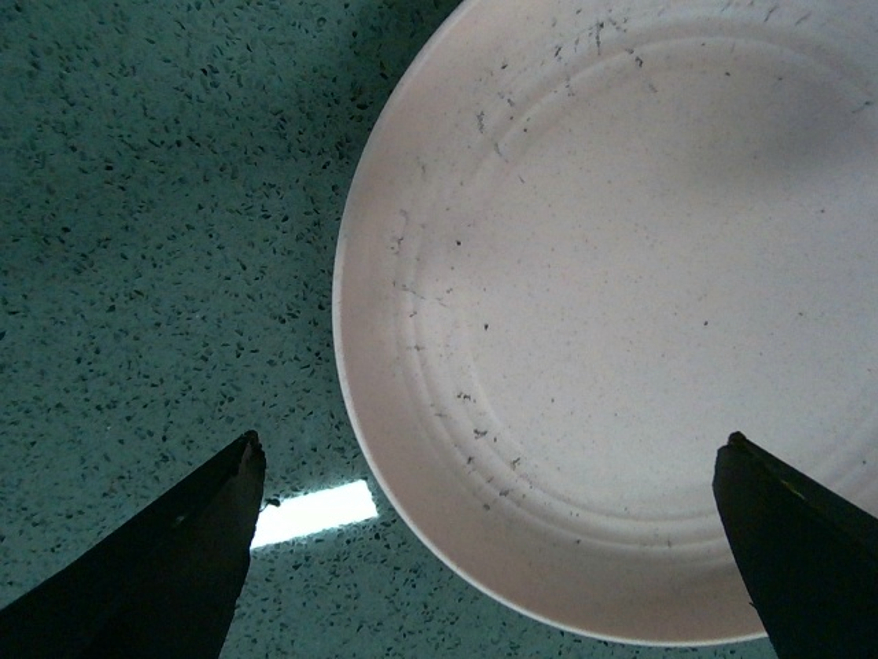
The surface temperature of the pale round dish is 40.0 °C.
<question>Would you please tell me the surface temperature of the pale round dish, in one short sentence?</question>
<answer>The surface temperature of the pale round dish is 40.0 °C.</answer>
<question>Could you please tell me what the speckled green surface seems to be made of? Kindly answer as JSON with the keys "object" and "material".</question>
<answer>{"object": "speckled green surface", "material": "terrazzo or similar speckled stone"}</answer>
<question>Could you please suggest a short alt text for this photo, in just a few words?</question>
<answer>Pale plate on a speckled green surface</answer>
<question>What forward distance along the tool axis separates the fingertips from the pink plate at (631, 316)?</question>
<answer>0.080 m</answer>
<question>What lateral correction lines the TCP up with the pink plate at (631, 316)?</question>
<answer>Right: 0.054 m</answer>
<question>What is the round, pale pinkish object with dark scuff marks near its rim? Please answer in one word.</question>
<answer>Plate</answer>
